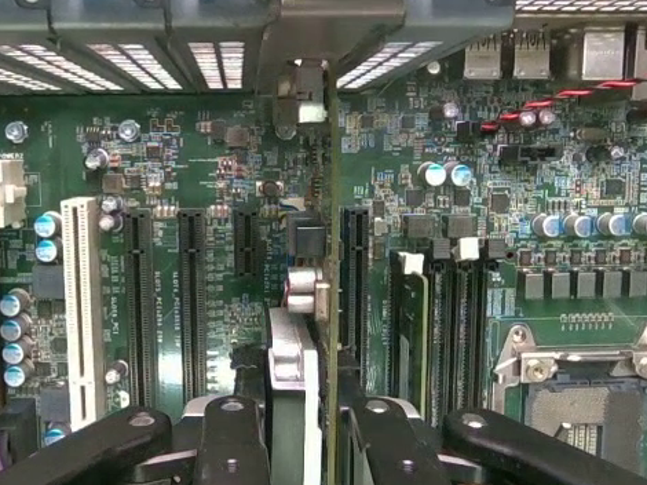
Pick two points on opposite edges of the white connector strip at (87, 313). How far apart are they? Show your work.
Real span ~ 1.2 cm
Opposite edges: (66, 314), (101, 313)
Span in pixels = sqrt((101 - 66)**2 + (314 - 313)**2) = 35 px
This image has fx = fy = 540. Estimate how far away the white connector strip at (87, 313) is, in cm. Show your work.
Depth = focal length * real span / span in pixels = 540 * 1.2 / 35 = 18.5 cm
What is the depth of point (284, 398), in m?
0.120
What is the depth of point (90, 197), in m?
0.204
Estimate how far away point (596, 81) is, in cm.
18.1
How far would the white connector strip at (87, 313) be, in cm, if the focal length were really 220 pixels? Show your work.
Depth = focal length * real span / span in pixels = 220 * 1.2 / 35 = 7.5 cm
